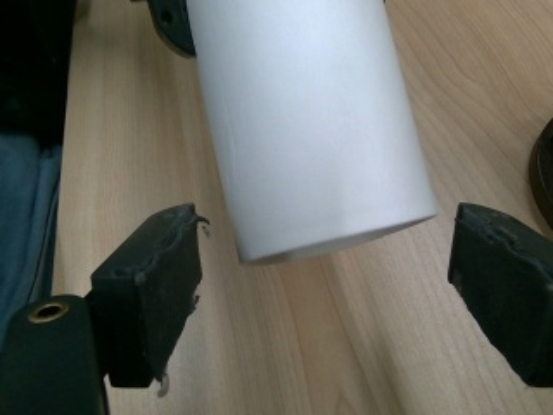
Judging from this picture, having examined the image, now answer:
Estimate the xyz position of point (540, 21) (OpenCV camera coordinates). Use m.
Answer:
(0.166, -0.117, 0.227)

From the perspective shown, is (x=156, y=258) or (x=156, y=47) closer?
(x=156, y=258)

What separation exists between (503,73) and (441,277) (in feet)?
0.44

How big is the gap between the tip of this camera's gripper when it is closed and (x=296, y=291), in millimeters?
67

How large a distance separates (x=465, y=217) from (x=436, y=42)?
0.626ft

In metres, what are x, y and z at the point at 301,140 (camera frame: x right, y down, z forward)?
(0.006, -0.015, 0.085)

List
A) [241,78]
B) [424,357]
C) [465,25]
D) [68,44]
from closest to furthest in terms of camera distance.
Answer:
[241,78]
[424,357]
[465,25]
[68,44]

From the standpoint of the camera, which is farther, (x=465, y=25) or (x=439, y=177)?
(x=465, y=25)

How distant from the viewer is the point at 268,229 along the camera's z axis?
87 millimetres

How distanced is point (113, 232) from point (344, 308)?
12.9 cm

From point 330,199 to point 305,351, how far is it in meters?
0.10

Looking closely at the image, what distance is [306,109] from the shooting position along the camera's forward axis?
0.09 m

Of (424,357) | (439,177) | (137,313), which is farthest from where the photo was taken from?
(439,177)

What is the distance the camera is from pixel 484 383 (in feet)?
0.46

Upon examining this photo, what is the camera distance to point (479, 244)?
0.265 feet

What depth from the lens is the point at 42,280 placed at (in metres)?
0.20

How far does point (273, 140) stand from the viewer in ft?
0.28

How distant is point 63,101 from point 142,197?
144 millimetres

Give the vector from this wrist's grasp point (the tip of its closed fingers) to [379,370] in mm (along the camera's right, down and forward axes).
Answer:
(27, 57, 37)

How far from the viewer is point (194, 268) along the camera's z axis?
9.1cm

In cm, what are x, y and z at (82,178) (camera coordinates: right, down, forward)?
(-11.6, -1.7, 22.9)

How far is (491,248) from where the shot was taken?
0.08 metres

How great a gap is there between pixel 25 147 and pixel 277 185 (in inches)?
9.99

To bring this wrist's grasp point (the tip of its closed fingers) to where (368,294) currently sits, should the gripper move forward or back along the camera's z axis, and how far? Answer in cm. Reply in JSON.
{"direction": "forward", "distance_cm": 5.2}

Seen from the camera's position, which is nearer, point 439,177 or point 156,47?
point 439,177

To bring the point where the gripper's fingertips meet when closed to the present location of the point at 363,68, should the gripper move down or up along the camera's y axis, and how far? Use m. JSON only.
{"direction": "up", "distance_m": 0.041}

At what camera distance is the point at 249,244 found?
0.299 ft
